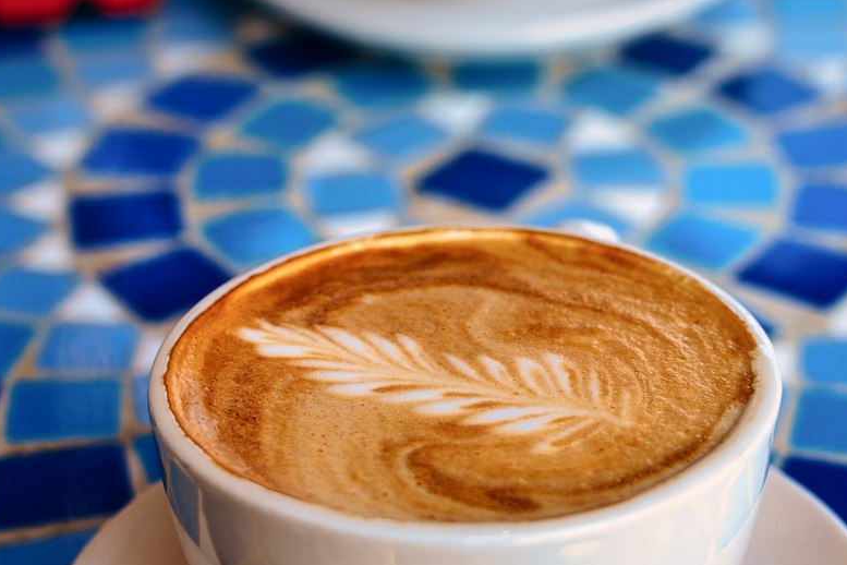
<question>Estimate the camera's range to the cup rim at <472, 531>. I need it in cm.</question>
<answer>~39.7cm</answer>
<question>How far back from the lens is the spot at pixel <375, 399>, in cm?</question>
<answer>~44.0cm</answer>
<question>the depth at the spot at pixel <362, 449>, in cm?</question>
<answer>~42.6cm</answer>
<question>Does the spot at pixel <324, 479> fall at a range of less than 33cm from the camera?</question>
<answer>no</answer>
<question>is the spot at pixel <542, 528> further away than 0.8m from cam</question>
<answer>no</answer>
